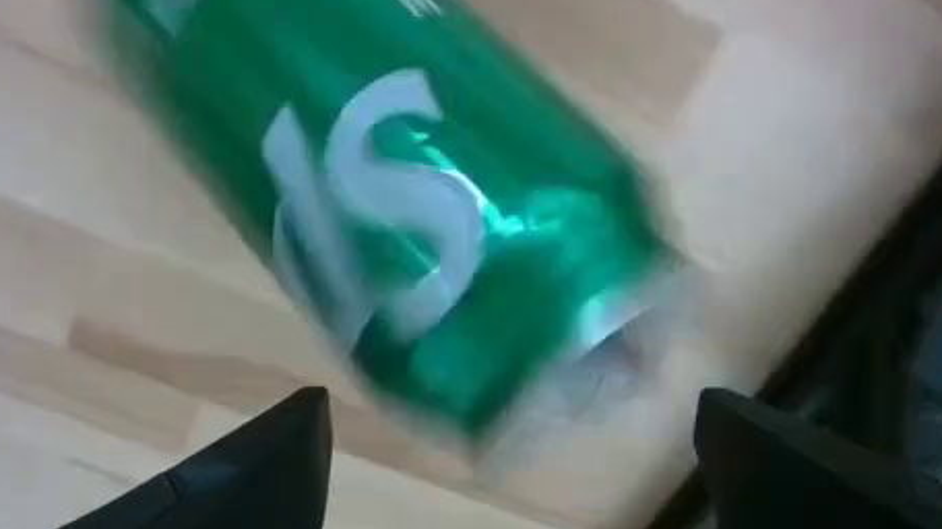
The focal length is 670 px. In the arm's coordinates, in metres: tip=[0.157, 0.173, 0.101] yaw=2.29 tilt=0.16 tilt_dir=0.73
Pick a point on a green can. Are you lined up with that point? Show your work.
Green can: pixel (401, 213)
Where the gripper would land: (504, 194)
Gap right in the image ≈ -0.021 m
Gap up in the image ≈ 0.033 m, after correcting for the viewing angle (in raw pixels, the point is below the landing spot)
Image right, in the arm's axes = (cos(yaw), sin(yaw)) = (cos(2.29), sin(2.29)) = (-0.659, 0.752)
Image up, in the arm's axes = (-sin(yaw), cos(yaw)) = (-0.752, -0.659)
Move = gap right × image right + gap up × image up = -0.021 × (-0.659, 0.752) + 0.033 × (-0.752, -0.659) = (-0.011, -0.038) m
Target = tip + move = (0.157, 0.173) + (-0.011, -0.038) = (0.146, 0.135) m
Length of the move = √((-0.011)² + (-0.038)²) = 0.040 m
Lined up (within 0.02 m)? 0.040 ≥ 0.02, so no
